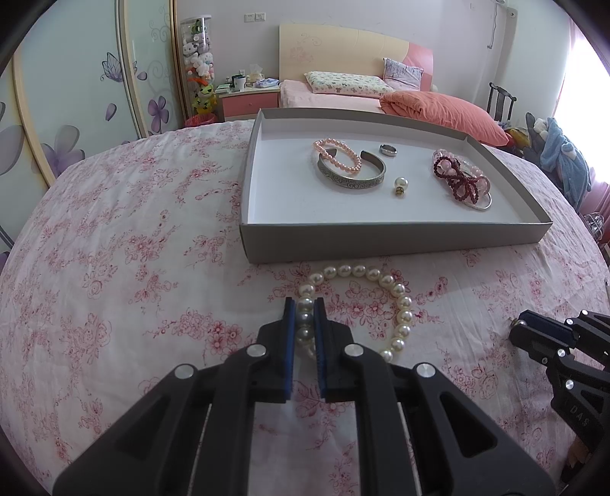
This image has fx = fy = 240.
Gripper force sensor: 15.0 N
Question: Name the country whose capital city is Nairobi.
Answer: Kenya

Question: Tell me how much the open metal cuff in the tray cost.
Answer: I can't tell what the cuff cost from a photo.

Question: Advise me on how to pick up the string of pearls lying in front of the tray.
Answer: Grip it lightly and lift it slowly, so the string isn't strained and the pearls aren't scratched.

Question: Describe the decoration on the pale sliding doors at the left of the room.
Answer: The pale doors are decorated with purple butterflies and flowers.

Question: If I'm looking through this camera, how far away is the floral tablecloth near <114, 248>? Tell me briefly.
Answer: Maybe 5.9 in.

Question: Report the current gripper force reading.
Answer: The gripper force sensor reads 15.0 N.

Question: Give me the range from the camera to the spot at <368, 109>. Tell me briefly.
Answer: Estimated at 48.9 in.

